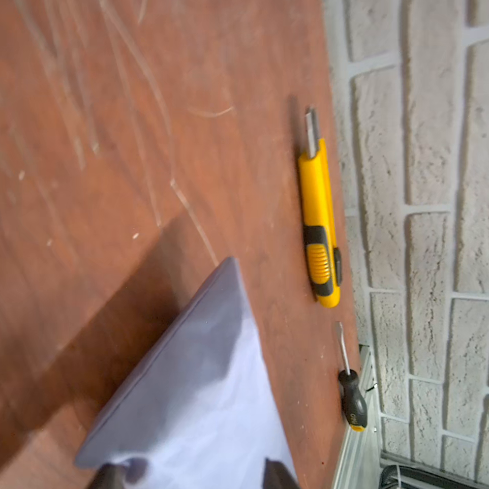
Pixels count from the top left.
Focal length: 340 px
- Where along the depth axis is the fabric at pixel (189,425), counting from the camera?
- 10.6 cm
